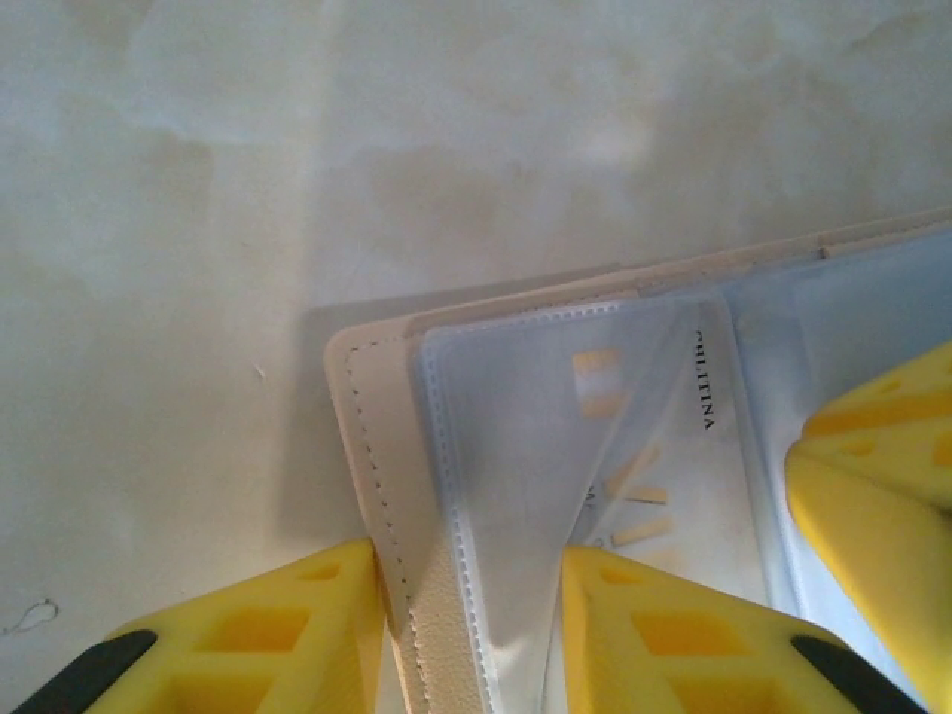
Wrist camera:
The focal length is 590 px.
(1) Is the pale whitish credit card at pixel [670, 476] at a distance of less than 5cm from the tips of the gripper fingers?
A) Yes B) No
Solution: A
